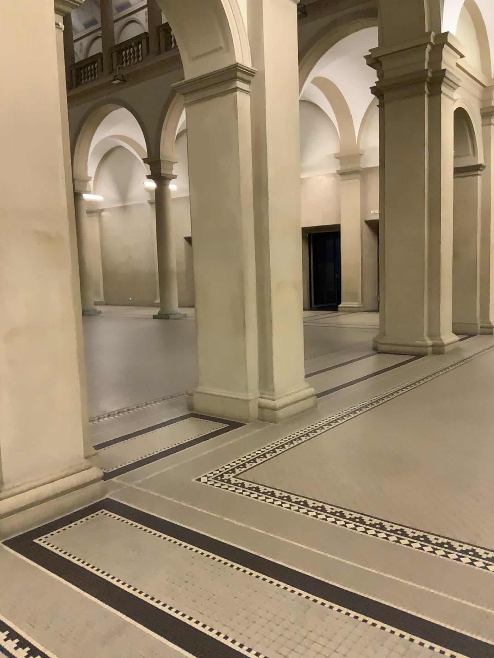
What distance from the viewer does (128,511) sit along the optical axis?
3299 millimetres

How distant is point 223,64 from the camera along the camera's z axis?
4898mm

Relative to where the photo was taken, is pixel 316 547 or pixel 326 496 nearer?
pixel 316 547

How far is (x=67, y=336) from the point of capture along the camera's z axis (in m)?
3.39

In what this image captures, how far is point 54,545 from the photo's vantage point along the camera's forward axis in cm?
292

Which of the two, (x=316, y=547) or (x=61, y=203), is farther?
(x=61, y=203)

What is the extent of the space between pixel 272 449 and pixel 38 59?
3.11 metres

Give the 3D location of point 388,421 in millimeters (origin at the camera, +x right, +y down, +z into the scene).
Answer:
(1274, 892, 4898)

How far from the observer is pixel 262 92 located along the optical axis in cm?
497

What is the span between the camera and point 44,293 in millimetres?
3260

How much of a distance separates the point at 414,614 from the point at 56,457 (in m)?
2.19

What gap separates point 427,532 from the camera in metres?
2.93

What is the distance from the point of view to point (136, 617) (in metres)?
2.30

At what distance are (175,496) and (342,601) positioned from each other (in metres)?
1.43

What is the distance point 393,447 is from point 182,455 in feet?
5.38

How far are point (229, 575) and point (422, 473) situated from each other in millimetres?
1729

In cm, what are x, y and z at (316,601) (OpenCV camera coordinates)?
(30, 121, 237)

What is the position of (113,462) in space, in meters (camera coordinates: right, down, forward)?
(-0.98, 1.05, 4.07)

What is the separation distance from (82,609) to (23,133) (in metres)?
2.50

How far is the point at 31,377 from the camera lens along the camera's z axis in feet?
10.6
